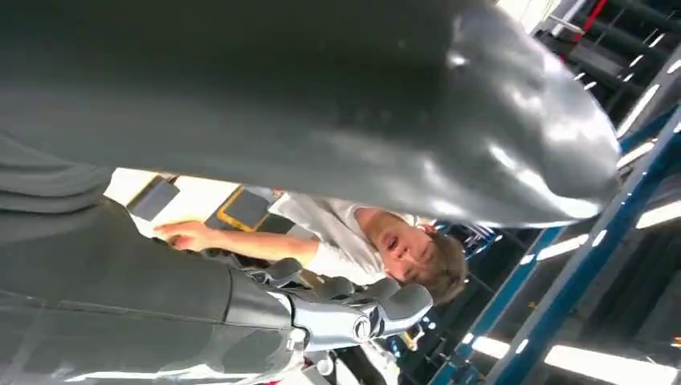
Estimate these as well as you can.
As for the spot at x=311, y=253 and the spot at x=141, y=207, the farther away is the spot at x=311, y=253.
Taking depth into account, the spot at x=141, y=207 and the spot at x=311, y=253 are 565 mm apart.
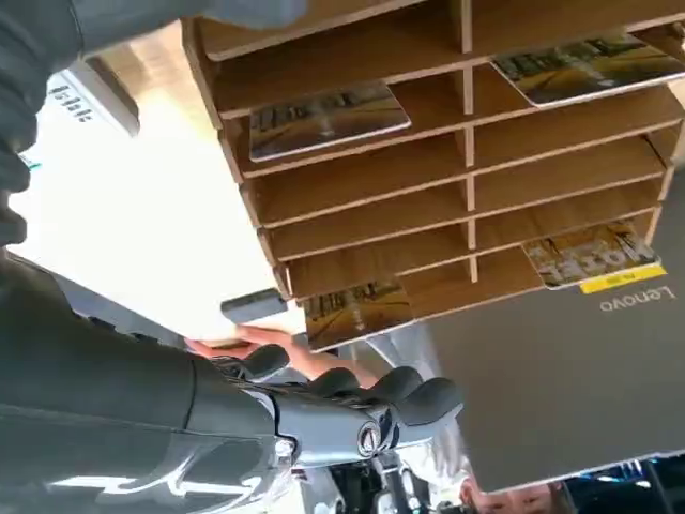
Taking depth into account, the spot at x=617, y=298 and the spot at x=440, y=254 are 243 mm apart.
